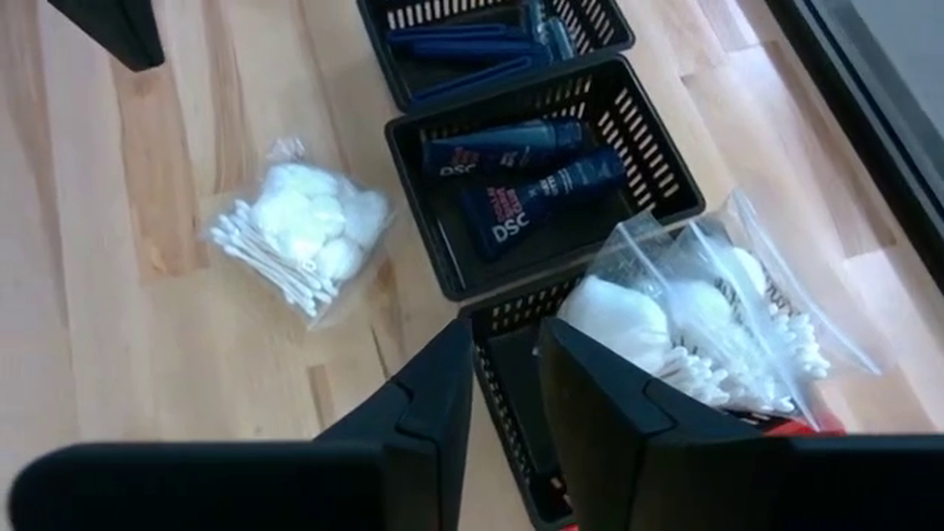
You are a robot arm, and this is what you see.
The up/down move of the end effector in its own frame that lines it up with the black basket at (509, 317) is 0.072 meters down.
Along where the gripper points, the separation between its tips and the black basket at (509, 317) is 0.157 meters.
